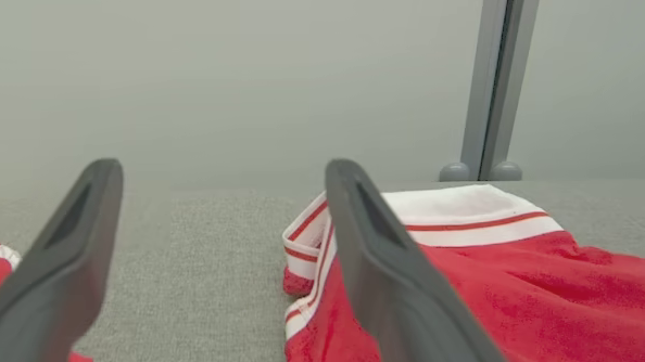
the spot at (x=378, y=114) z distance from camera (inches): 29.1
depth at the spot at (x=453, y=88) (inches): 28.8
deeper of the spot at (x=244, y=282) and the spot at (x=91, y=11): spot at (x=91, y=11)
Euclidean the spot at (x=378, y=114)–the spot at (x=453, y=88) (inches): 4.0
